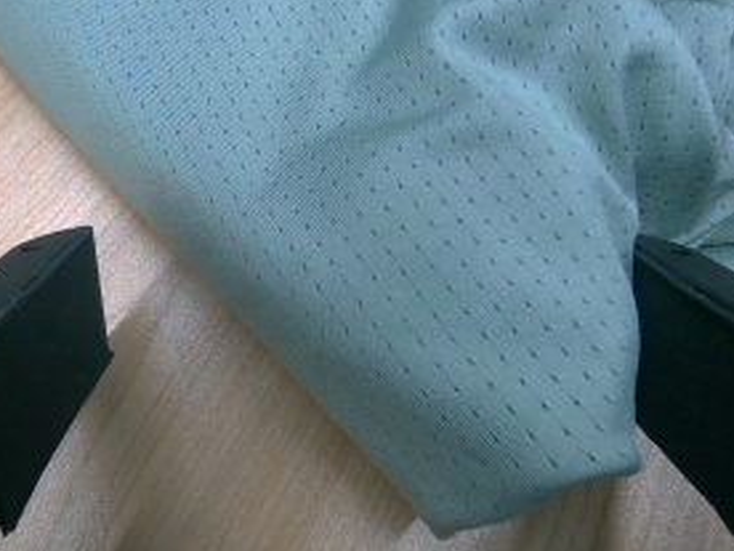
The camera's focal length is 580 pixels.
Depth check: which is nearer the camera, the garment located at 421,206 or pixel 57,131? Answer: The garment located at 421,206.
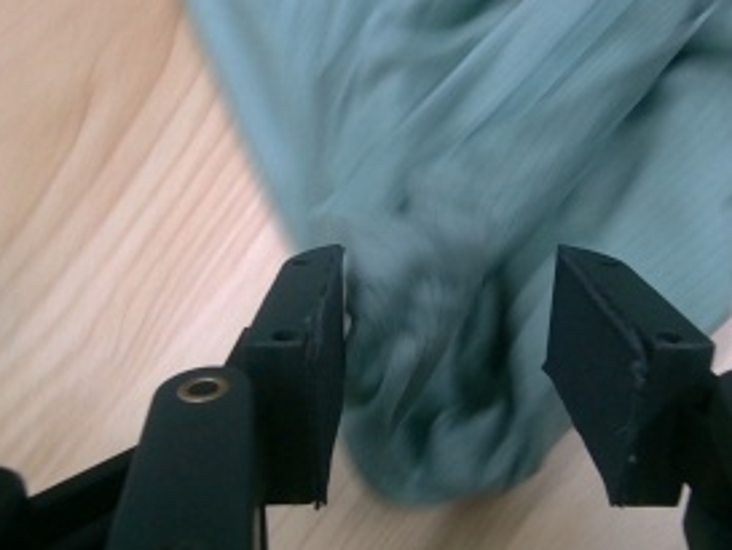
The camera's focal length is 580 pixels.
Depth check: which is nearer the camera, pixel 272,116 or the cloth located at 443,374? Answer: The cloth located at 443,374.
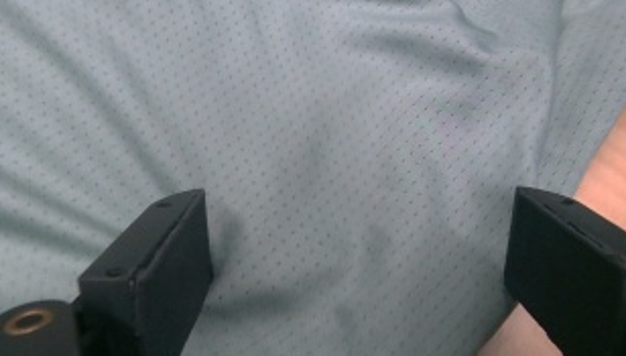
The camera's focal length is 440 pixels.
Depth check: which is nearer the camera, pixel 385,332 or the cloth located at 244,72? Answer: Pixel 385,332.
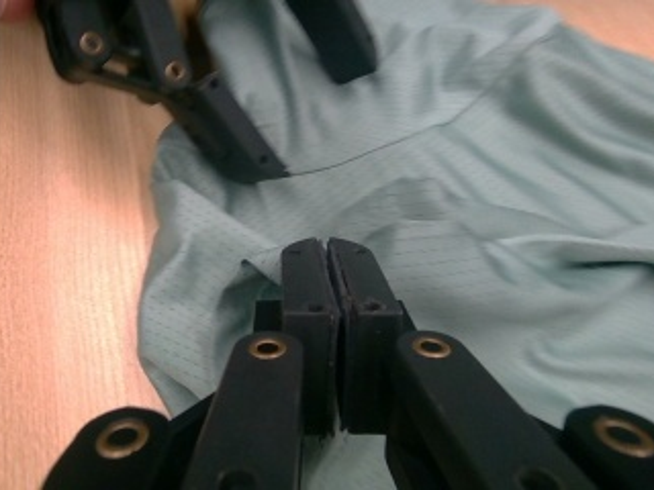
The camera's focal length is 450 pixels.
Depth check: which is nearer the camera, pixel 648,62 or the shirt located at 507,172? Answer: The shirt located at 507,172.
